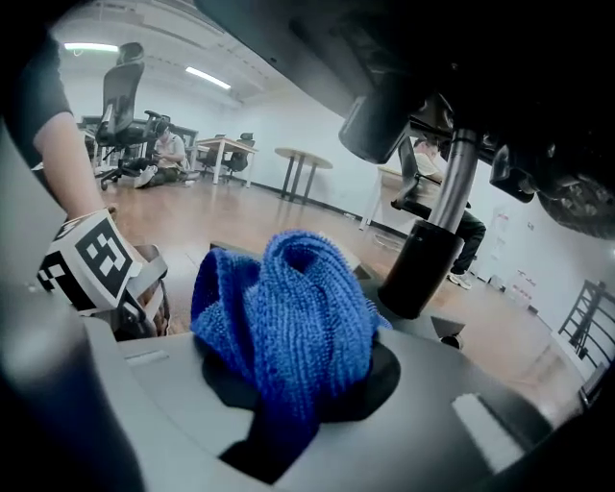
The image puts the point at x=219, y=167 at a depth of 2.04 m.
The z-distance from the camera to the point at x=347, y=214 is 2.45 m.
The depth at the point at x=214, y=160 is 2.55 m.
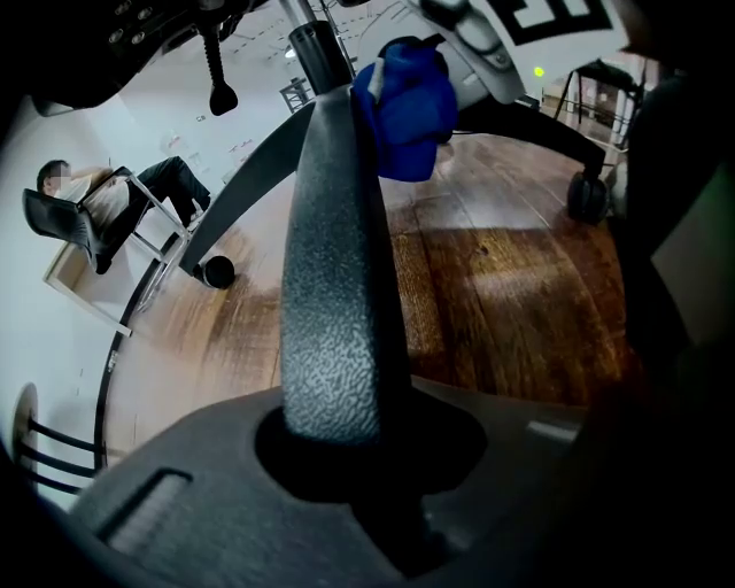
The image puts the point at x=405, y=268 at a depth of 0.18 m.
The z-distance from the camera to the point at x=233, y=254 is 0.34 m.
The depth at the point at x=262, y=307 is 0.21 m.
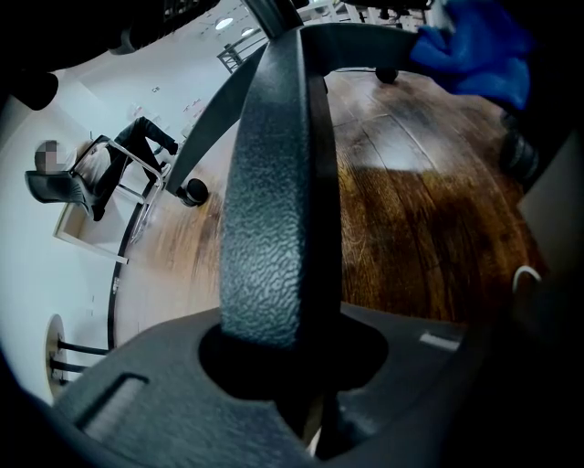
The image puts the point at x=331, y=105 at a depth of 0.25 m.
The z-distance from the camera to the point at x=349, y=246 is 0.13 m.
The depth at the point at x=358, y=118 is 0.20 m.
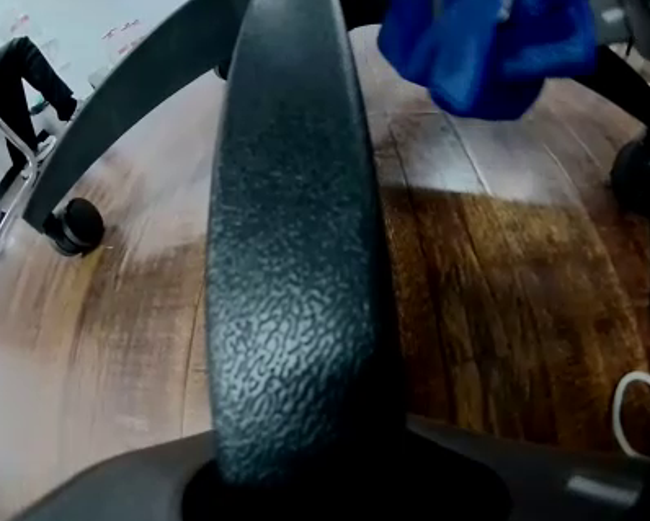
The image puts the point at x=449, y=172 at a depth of 0.19 m.
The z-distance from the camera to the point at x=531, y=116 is 0.22 m.
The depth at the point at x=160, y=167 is 0.29 m.
